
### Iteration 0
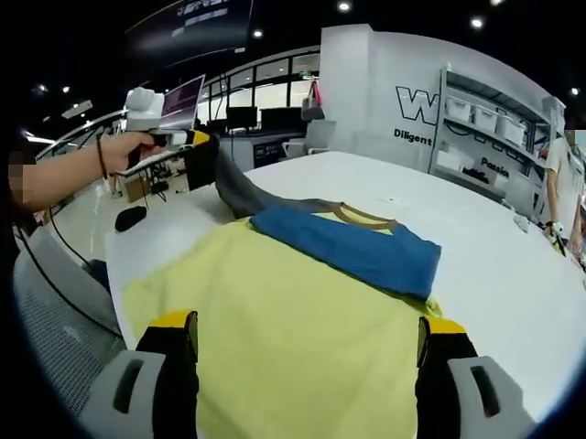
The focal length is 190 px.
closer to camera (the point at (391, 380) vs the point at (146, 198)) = point at (391, 380)

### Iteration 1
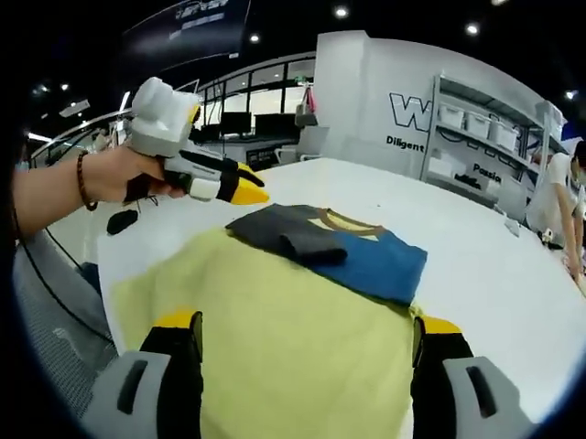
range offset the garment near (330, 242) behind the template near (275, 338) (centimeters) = 12.7
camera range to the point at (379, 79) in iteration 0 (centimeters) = 190.7
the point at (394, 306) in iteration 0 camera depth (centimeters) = 19.5
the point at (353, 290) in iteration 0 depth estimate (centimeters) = 22.0
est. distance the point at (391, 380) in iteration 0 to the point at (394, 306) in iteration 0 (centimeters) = 9.2
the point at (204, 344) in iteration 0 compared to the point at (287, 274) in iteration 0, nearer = point at (204, 344) in iteration 0
